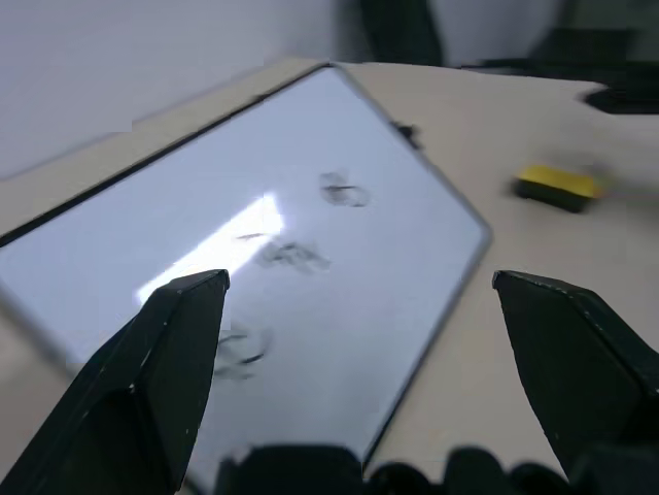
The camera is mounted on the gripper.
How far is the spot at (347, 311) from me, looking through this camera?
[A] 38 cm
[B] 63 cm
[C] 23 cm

[C]

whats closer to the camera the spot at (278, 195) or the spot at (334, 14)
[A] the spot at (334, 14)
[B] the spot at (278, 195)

[B]

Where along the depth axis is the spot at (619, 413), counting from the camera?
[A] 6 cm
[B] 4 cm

[A]

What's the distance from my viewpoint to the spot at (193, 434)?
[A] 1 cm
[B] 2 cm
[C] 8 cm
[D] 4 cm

[C]

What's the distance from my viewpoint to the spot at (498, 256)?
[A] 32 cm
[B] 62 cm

[A]

